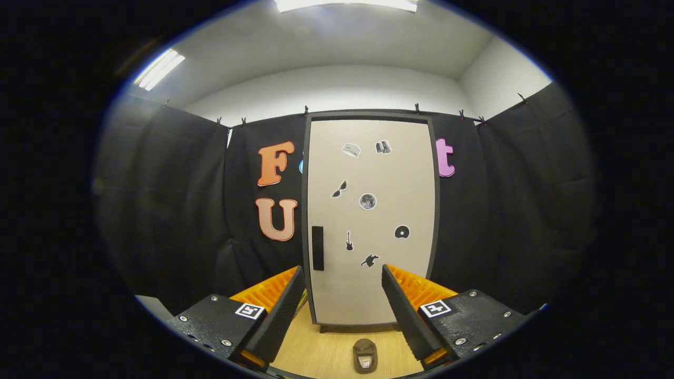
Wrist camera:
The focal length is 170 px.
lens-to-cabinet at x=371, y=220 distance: 433 mm.
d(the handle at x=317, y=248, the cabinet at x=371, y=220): 165 mm.
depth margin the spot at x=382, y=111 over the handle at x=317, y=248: 582 mm.
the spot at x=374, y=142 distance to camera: 429 mm.
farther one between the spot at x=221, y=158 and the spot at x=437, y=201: The spot at x=221, y=158.
